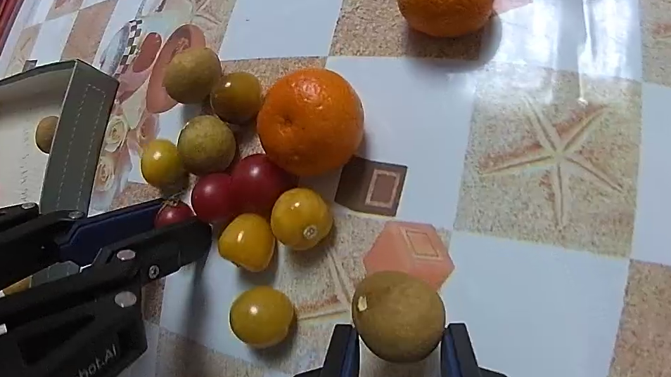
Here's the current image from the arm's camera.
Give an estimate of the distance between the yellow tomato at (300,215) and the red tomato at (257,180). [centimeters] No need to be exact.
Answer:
2 centimeters
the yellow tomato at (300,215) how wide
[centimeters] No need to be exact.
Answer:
2 centimeters
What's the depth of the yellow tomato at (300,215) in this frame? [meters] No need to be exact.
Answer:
0.15 meters
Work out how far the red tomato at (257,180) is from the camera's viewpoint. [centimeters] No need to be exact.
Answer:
15 centimeters
